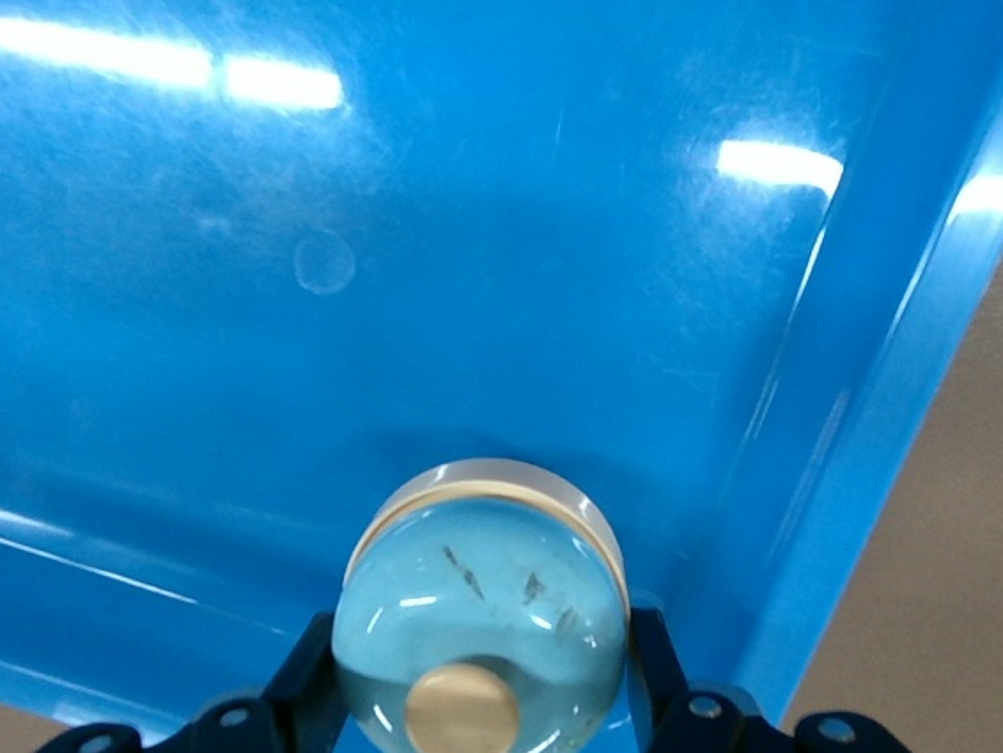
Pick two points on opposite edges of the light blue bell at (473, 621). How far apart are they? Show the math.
True size ≈ 5.7 cm
Edge pixels: (342, 590), (627, 658)
Apparent size = sqrt((627 - 342)^2 + (658 - 590)^2) = 293 px
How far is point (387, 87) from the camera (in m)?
0.160
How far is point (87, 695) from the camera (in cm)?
17.6
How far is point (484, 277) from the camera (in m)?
0.169
